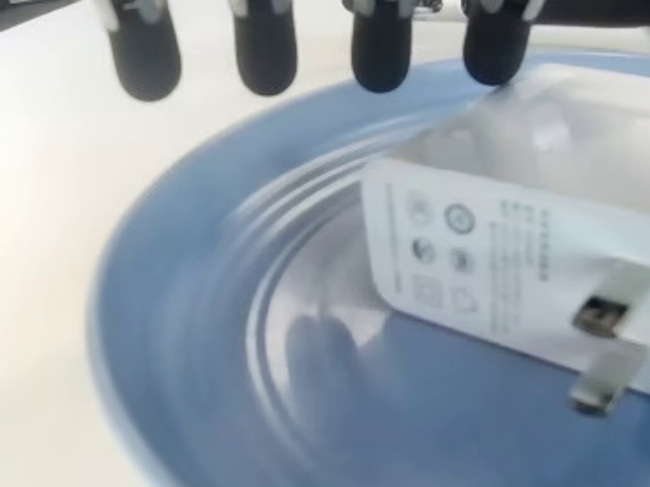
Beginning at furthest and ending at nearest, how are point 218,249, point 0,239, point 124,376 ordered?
point 0,239
point 218,249
point 124,376

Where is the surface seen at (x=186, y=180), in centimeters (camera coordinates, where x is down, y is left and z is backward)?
(-1.2, 2.7, -14.1)

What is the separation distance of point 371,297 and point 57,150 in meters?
0.166

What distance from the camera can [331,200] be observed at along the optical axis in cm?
15.5

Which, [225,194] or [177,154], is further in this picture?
[177,154]

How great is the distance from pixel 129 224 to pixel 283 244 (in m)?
0.032

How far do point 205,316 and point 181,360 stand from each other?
0.013m

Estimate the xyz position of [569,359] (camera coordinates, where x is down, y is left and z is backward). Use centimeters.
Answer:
(1.7, -3.7, -10.6)

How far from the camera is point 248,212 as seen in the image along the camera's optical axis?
0.146 meters

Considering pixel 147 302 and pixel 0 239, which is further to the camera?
pixel 0 239

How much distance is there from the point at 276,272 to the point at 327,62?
0.182m

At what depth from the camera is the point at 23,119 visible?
300 millimetres

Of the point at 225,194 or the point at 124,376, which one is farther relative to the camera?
the point at 225,194

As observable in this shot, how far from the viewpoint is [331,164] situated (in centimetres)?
16.2

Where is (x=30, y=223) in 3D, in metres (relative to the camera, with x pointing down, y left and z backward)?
(-0.007, 0.084, -0.197)

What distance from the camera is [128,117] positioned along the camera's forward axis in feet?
0.894

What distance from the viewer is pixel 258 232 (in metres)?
0.145

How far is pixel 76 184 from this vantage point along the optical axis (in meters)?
0.218

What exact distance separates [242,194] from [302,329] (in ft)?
0.118

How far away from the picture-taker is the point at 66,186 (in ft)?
0.714

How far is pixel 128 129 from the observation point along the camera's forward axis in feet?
0.849

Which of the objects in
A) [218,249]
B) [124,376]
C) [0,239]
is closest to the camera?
[124,376]

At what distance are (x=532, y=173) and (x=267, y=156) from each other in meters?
0.069
